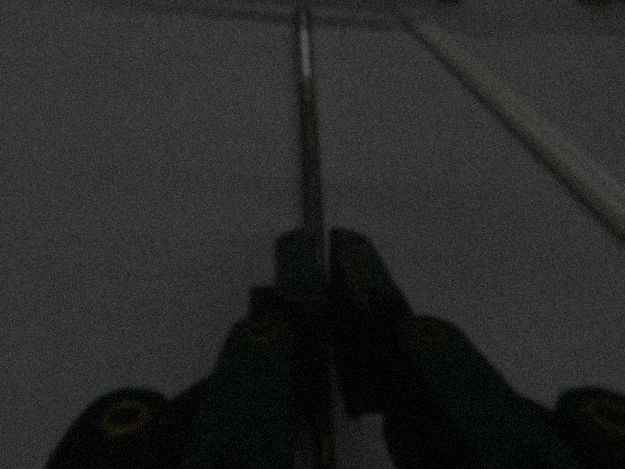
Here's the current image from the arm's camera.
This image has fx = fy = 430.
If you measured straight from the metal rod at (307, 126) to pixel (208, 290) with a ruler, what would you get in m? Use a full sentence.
The metal rod at (307, 126) and pixel (208, 290) are 0.067 meters apart.
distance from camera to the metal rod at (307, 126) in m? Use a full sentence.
The estimated depth of the metal rod at (307, 126) from the camera is 0.144 meters.
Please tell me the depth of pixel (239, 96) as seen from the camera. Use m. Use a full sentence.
Pixel (239, 96) sits 0.150 meters from the camera.
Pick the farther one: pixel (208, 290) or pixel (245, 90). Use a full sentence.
Of pixel (208, 290) and pixel (245, 90), the camera is farther from pixel (245, 90).
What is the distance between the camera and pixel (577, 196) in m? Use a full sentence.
The distance from the camera to pixel (577, 196) is 0.142 meters.
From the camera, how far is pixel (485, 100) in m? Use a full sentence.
The image puts pixel (485, 100) at a depth of 0.164 meters.
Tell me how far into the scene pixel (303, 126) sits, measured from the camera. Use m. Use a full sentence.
The image puts pixel (303, 126) at a depth of 0.144 meters.
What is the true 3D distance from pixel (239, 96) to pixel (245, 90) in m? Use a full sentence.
The vector from pixel (239, 96) to pixel (245, 90) has a length of 0.004 meters.
